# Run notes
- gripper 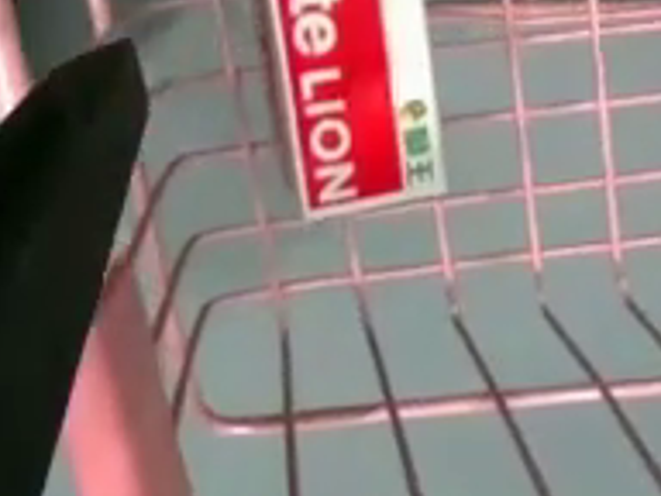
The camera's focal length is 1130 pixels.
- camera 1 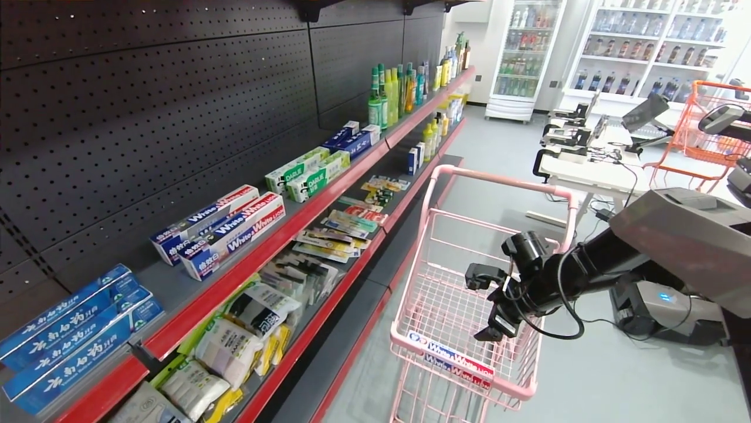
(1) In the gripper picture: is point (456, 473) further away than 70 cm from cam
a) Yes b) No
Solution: a
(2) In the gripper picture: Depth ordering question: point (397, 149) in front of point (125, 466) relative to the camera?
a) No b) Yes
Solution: a
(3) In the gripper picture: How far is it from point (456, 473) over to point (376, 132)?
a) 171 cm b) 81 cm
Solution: b
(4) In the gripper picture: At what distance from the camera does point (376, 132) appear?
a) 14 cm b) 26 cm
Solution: b
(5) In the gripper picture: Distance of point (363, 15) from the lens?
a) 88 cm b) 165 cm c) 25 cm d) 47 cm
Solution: c
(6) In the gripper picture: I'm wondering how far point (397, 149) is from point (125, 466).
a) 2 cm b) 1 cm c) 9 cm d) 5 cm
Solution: c
